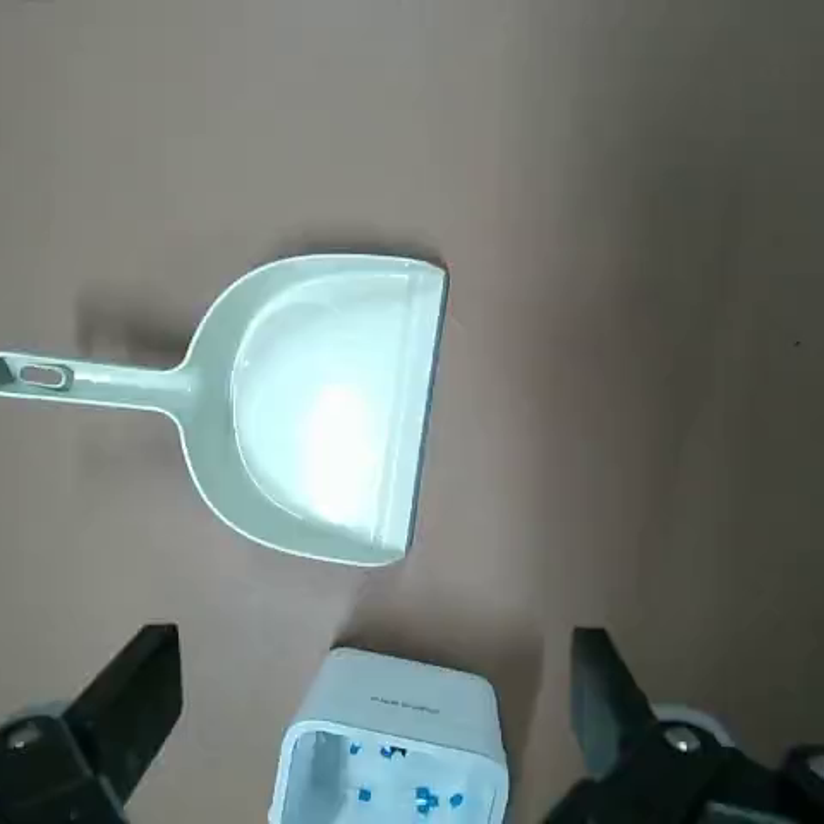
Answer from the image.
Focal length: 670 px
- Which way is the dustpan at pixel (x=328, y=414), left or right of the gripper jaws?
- Going by the photo, left.
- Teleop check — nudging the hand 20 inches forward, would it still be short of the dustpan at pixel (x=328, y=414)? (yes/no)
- No.
